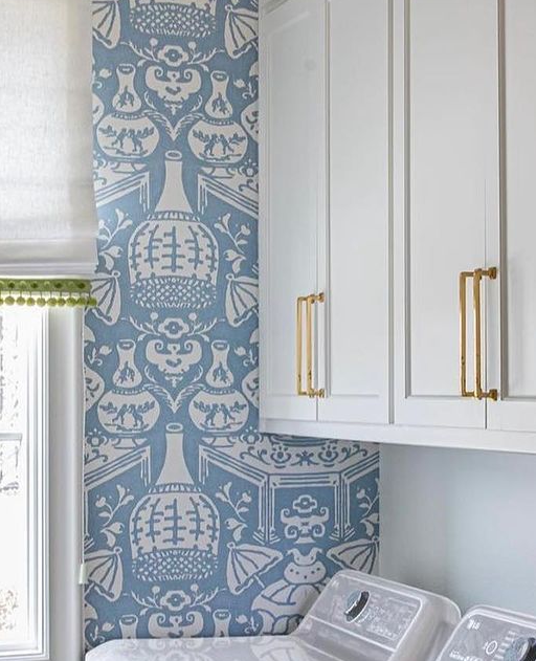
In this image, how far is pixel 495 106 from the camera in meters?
2.06

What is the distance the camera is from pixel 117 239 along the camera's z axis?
9.85 ft

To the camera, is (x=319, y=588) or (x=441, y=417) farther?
(x=319, y=588)

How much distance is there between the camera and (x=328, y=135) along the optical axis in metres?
2.71

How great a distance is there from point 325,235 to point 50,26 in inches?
28.7

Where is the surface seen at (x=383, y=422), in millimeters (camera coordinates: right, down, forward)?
(199, 158, 2463)

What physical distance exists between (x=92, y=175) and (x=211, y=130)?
31 cm

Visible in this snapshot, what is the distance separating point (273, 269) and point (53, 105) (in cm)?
57

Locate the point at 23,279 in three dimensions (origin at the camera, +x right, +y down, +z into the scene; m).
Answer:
(-0.49, -0.10, 2.87)

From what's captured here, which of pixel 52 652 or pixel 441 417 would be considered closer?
pixel 441 417

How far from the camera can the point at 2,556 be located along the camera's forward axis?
9.77 feet

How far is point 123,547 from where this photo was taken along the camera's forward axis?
9.85ft

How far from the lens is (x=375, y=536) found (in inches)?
126

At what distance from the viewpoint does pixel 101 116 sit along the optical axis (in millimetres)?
2996

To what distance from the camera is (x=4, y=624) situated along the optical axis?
2969mm

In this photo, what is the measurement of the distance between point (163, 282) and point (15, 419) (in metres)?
0.42

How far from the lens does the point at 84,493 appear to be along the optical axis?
117 inches

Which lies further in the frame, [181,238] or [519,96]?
[181,238]

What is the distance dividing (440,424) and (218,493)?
93cm

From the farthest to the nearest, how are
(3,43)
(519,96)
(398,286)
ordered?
(3,43) > (398,286) > (519,96)

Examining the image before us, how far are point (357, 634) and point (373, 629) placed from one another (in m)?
0.06

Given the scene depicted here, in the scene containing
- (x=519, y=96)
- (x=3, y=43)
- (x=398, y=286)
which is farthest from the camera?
(x=3, y=43)

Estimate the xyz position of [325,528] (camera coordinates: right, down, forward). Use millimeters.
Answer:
(125, 432, 3158)
